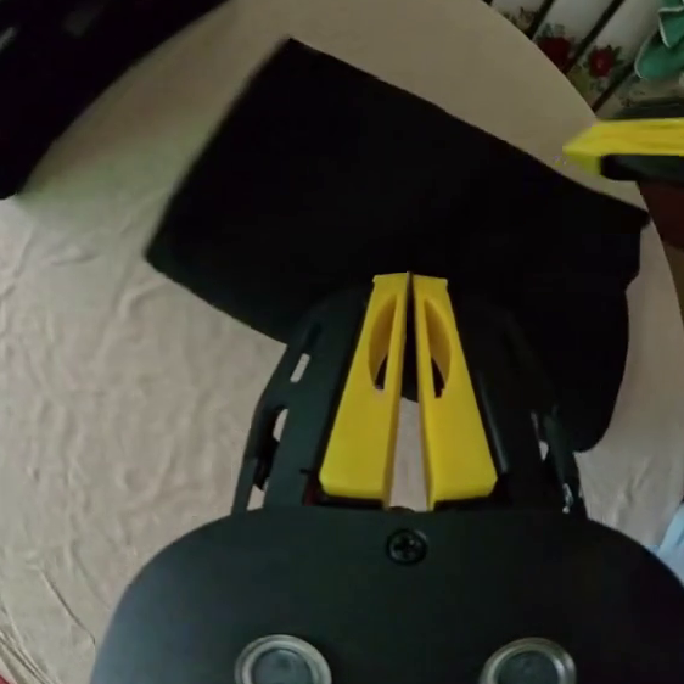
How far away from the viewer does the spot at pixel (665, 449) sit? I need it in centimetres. 23.0
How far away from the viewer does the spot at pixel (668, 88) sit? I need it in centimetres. 38.3
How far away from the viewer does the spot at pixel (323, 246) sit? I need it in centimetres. 22.6
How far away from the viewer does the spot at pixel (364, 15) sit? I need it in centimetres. 24.4
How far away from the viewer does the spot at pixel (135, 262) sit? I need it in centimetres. 23.0
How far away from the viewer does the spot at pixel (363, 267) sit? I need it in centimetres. 22.4
